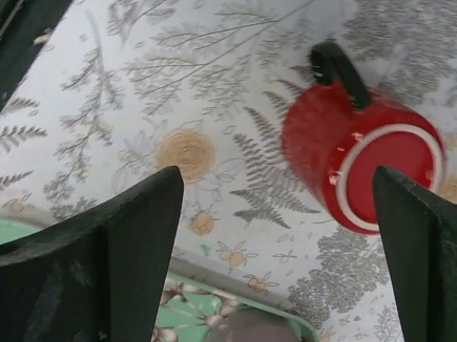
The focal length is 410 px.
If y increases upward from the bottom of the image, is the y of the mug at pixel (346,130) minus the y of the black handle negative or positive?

negative

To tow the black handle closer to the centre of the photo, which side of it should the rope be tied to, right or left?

left

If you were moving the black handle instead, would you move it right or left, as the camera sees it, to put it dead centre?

left

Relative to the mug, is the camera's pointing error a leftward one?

yes

